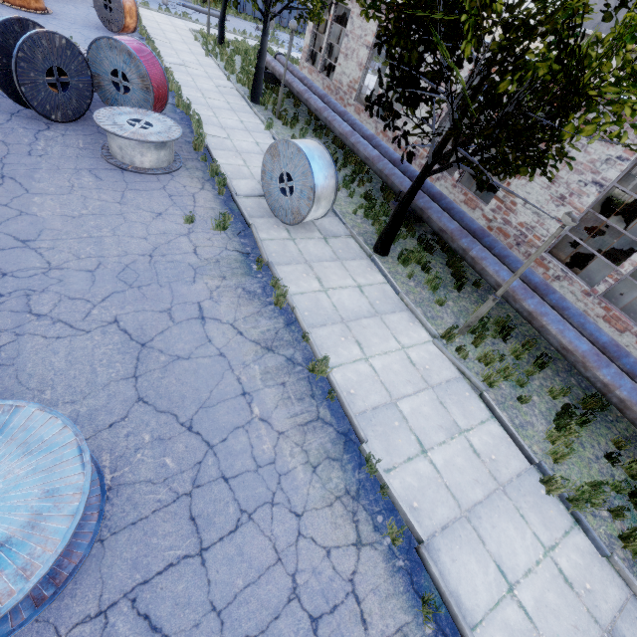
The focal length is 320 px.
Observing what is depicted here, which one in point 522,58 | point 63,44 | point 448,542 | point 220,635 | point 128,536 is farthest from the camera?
point 63,44

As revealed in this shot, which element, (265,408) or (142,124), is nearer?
(265,408)

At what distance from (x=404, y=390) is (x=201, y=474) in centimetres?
387

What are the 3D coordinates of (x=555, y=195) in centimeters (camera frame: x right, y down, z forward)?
(719, -372, 964)

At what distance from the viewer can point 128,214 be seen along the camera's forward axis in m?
7.35

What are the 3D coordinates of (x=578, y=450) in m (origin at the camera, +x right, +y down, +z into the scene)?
(5.34, 2.70, 6.53)

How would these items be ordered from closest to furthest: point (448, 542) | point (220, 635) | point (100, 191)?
point (220, 635), point (448, 542), point (100, 191)

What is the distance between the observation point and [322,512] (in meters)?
4.41

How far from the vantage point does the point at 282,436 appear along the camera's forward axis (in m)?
4.95

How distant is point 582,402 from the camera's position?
24.4ft

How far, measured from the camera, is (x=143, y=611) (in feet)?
10.8

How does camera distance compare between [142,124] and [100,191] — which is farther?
[142,124]

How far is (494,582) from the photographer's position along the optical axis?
14.5 ft

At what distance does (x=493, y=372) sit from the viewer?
6.73 metres

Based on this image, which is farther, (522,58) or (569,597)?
(522,58)

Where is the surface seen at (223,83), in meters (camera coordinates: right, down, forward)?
(-4.73, -11.72, 15.85)

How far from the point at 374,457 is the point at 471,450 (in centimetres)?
220

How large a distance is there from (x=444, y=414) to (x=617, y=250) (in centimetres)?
1706

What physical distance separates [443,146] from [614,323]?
6.95 m

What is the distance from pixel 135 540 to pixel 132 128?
362 inches

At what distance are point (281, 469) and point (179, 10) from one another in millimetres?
34829

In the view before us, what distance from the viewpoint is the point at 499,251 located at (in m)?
9.09

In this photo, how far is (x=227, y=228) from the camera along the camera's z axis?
7.94 m
